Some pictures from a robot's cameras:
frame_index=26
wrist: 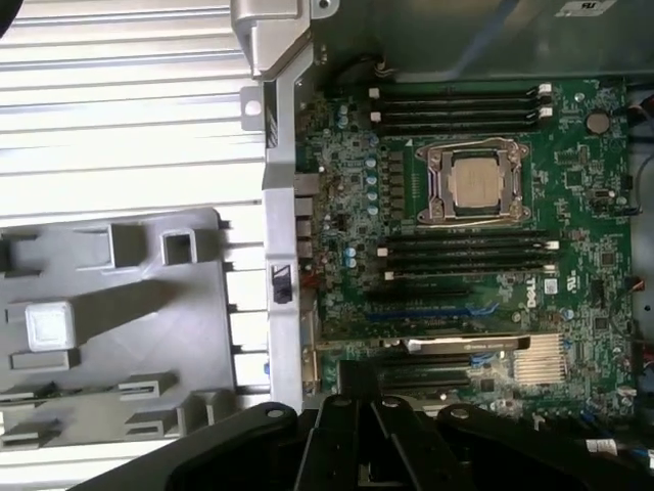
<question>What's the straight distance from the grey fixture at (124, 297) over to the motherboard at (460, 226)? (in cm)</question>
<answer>28.5 cm</answer>
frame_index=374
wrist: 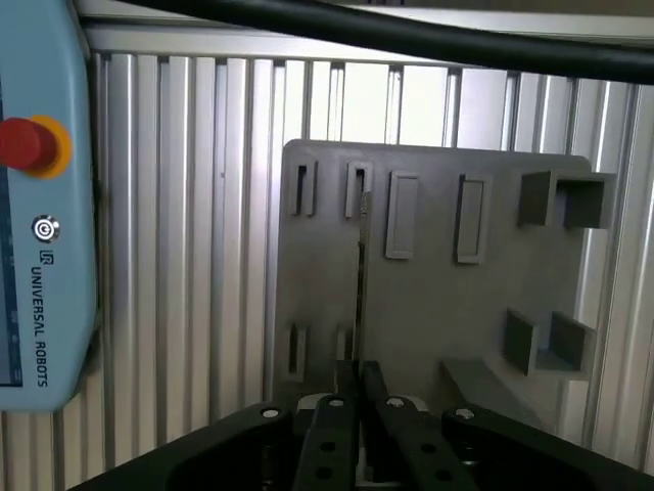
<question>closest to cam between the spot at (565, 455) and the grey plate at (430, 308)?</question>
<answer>the spot at (565, 455)</answer>
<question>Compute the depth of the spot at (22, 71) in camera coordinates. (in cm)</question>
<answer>23.6 cm</answer>
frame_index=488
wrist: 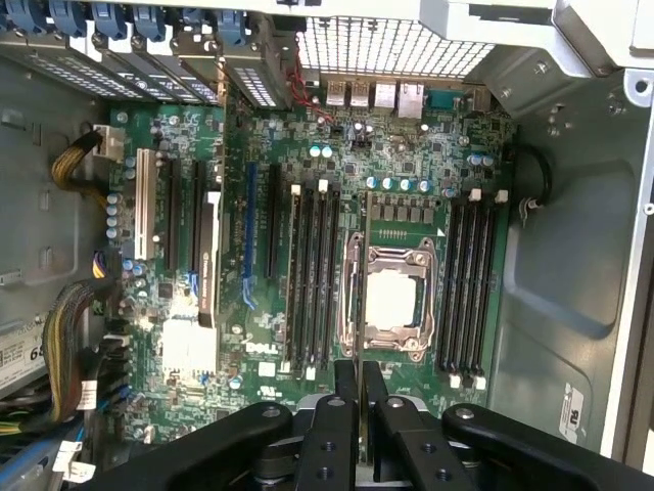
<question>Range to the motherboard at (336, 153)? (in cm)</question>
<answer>31.7 cm</answer>
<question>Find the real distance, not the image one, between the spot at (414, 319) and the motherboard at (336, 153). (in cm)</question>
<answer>14.6 cm</answer>
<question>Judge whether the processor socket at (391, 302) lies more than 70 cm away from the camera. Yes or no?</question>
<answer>no</answer>
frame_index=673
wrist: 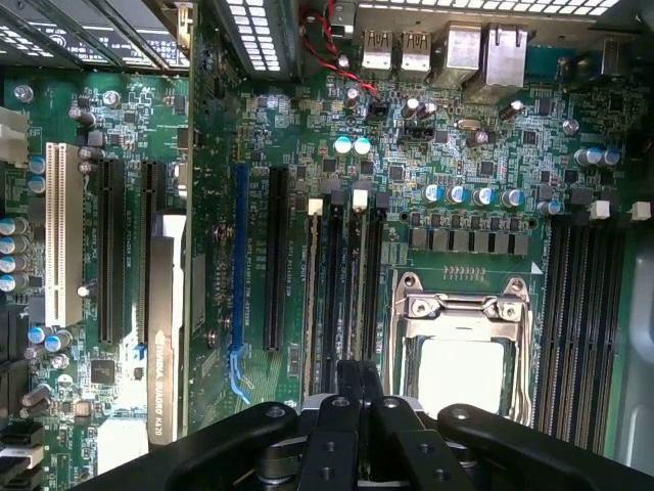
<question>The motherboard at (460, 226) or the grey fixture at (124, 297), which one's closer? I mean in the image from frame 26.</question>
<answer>the grey fixture</answer>
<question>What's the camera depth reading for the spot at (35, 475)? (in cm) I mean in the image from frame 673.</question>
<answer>20.2 cm</answer>
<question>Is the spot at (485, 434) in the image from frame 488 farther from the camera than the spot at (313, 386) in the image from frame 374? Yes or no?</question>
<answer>no</answer>
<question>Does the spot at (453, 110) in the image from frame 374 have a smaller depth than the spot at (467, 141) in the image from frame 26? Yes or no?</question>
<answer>yes</answer>
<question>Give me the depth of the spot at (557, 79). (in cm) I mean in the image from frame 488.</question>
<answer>19.0 cm</answer>
